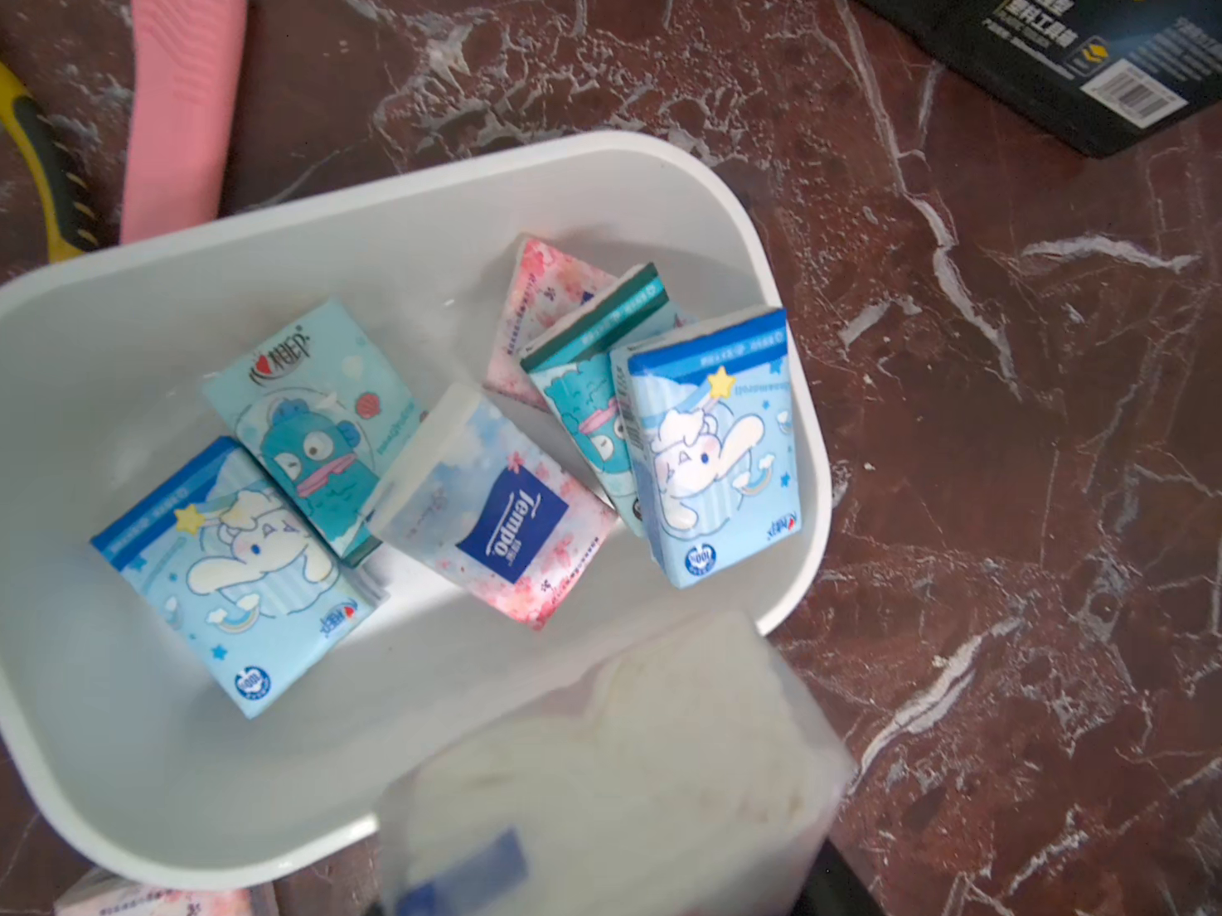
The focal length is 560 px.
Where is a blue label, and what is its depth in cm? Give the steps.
Pixel: (523, 509)
Endpoints: (484, 565), (540, 481)
Size in the image = √((540 − 484)² + (565 − 481)²) = 101 px
Physical size ≈ 3.2 cm
Depth = focal length × physical size ÷ size in the image = 560 × 3.2 ÷ 101 = 17.7 cm
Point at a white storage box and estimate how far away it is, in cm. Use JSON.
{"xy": [59, 412], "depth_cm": 16.6}
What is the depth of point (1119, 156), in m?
0.317
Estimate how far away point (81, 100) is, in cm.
19.9
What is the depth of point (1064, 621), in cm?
30.4
